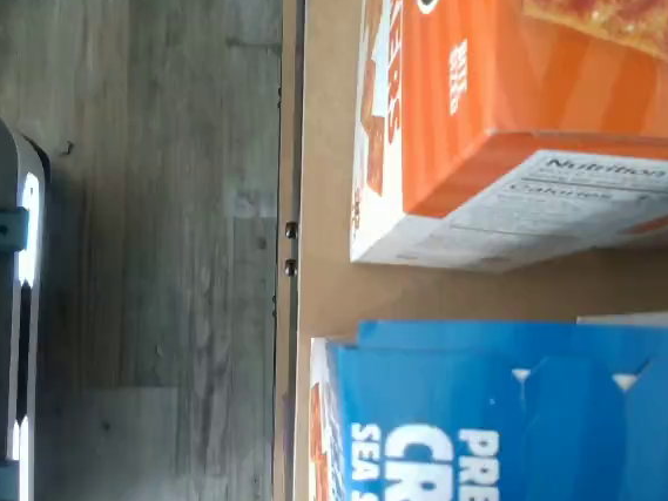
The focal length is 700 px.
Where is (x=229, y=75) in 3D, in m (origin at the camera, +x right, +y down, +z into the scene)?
(-0.158, -0.264, 1.077)

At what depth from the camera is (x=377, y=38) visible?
0.260m

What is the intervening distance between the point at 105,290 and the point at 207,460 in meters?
0.281

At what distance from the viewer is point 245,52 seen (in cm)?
108.5

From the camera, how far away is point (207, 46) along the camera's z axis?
3.543 feet

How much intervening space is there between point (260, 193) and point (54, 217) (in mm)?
293

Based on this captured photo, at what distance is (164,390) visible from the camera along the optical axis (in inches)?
39.53

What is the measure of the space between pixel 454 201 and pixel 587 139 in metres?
0.055

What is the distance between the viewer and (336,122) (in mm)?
335

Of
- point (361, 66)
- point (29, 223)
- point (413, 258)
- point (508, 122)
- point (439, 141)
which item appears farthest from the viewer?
point (29, 223)

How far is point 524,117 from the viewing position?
121mm

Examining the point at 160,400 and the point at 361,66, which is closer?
the point at 361,66

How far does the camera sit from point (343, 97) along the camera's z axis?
337 millimetres

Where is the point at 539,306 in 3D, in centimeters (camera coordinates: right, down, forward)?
(9.6, 2.6, 33.0)

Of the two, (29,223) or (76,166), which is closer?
(29,223)

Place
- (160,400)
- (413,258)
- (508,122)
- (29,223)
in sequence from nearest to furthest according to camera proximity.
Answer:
1. (508,122)
2. (413,258)
3. (29,223)
4. (160,400)

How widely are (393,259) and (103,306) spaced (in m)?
0.798

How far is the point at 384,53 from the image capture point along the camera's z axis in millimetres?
238

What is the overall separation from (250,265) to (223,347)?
125 millimetres

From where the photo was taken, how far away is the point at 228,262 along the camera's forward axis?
103.9 cm

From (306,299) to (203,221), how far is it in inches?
29.33

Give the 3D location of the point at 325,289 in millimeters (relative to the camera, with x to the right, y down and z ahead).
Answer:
(-4, 18, 325)
